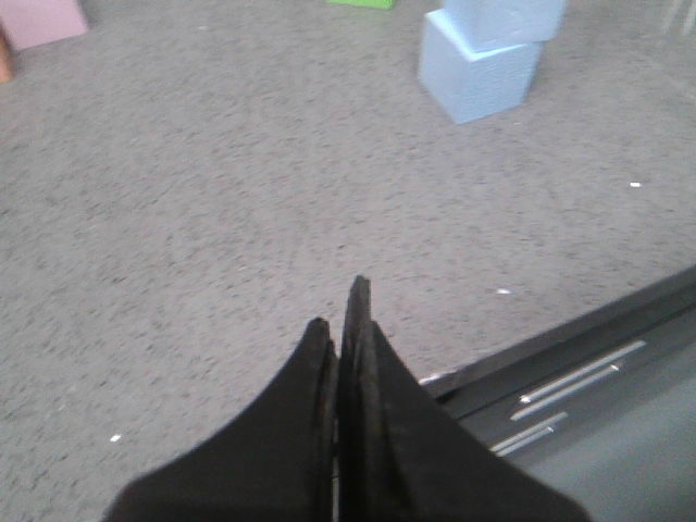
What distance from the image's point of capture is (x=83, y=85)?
1.389 ft

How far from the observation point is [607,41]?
18.60 inches

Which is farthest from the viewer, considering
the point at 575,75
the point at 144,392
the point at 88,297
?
the point at 575,75

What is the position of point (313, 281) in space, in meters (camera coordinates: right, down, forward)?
(-0.021, 0.027, 0.324)

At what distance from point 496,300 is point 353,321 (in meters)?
0.22

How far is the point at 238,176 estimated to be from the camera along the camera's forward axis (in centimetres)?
37.2

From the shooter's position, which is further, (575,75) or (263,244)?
(575,75)

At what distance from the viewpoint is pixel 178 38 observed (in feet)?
1.52

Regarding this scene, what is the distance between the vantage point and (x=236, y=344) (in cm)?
29.9

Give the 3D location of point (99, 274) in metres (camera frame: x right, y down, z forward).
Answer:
(-0.150, 0.023, 0.324)

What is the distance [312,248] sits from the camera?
33.8 centimetres

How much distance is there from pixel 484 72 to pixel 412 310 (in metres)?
0.18

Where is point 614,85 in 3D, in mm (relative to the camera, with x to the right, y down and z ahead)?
(216, -123, 438)

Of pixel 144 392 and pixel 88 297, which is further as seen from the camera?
pixel 88 297

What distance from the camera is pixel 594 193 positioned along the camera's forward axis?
370 mm

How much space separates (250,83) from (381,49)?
117 millimetres

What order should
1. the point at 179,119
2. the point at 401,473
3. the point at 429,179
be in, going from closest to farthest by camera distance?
the point at 401,473
the point at 429,179
the point at 179,119

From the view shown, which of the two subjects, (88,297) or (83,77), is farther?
(83,77)

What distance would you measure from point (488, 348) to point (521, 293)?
0.144 ft

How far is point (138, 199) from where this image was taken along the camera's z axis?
1.175 feet

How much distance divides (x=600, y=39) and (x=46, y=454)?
0.51 m

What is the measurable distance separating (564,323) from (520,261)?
4.6 cm

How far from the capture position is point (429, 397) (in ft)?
0.27
